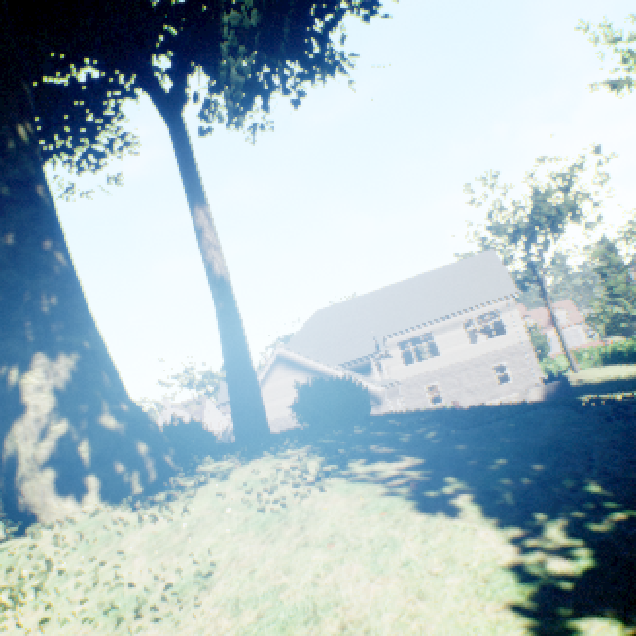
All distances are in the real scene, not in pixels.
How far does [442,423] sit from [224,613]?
20.0 ft

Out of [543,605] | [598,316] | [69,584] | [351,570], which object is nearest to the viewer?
[543,605]

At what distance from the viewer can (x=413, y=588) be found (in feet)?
19.5

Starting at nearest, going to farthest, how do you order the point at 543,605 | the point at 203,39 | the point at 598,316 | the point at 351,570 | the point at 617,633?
the point at 617,633
the point at 543,605
the point at 351,570
the point at 203,39
the point at 598,316

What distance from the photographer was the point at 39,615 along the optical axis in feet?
22.3

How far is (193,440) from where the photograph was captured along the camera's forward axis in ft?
42.6

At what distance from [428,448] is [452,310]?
3837cm

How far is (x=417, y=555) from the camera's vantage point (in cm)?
645

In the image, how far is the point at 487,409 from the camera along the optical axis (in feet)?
38.7

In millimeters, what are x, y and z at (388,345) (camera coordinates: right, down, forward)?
(5141, 2070, 47753)

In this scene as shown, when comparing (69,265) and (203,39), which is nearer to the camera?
(69,265)

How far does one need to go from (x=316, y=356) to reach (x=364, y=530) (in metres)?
33.4

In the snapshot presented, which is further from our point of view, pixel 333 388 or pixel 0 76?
pixel 333 388

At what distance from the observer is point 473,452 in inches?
355

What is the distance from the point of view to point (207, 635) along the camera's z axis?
572 cm

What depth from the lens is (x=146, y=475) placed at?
10.5 meters

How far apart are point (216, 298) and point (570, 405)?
8.60m

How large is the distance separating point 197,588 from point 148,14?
20230mm

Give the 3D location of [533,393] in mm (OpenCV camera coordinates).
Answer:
(11967, 4257, 35803)

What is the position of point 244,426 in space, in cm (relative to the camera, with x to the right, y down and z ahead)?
(-182, 260, 1479)

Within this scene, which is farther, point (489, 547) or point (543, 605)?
point (489, 547)

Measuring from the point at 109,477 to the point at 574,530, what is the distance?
7172 mm

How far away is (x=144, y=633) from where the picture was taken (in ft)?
19.6
